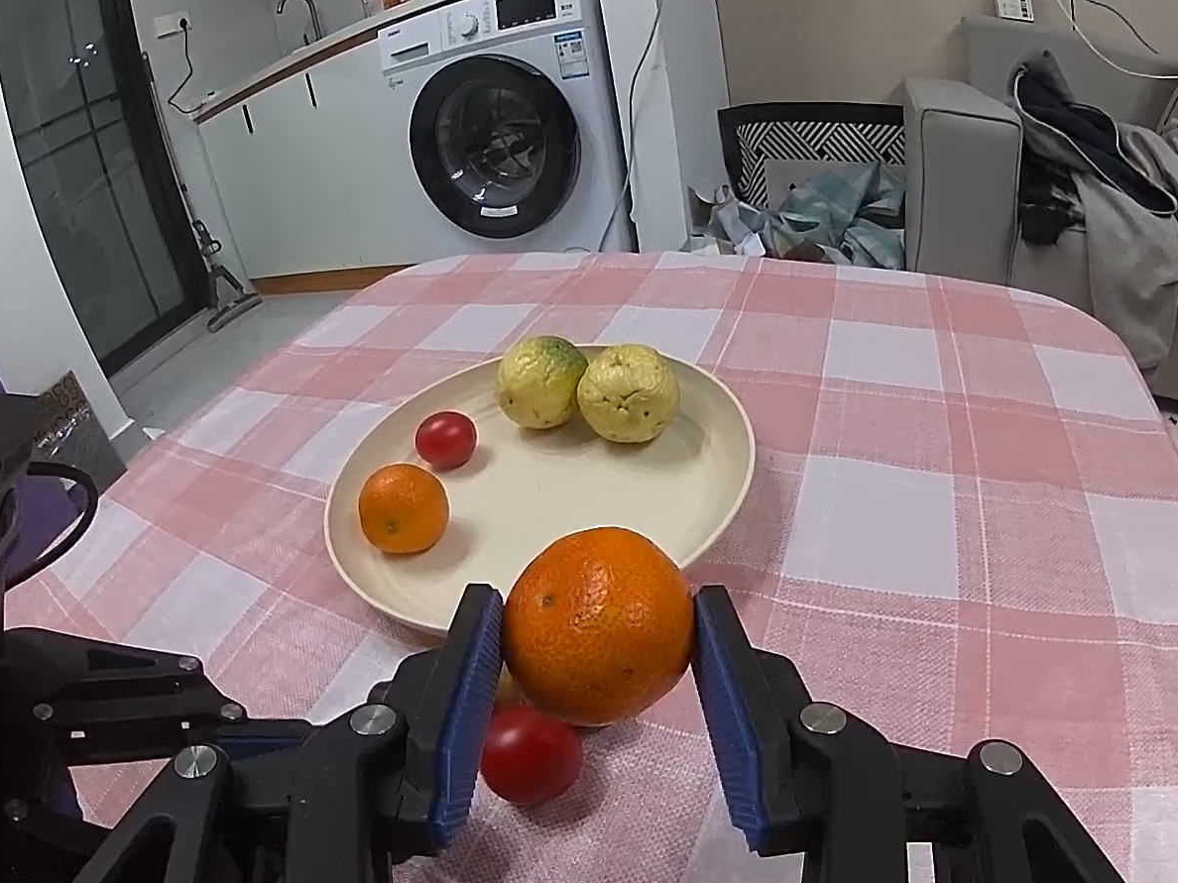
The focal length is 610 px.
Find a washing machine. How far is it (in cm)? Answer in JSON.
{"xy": [508, 129], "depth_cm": 161.1}
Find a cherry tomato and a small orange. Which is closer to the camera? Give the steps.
Cherry tomato: at (445, 438), depth ≈ 30.5 cm
Small orange: at (401, 507), depth ≈ 25.1 cm
Depths: 25.1 < 30.5
Closer: small orange
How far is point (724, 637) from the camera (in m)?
0.096
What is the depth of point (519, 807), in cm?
17.0
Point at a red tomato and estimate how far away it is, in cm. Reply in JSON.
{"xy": [530, 755], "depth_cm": 15.9}
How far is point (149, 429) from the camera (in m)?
1.745
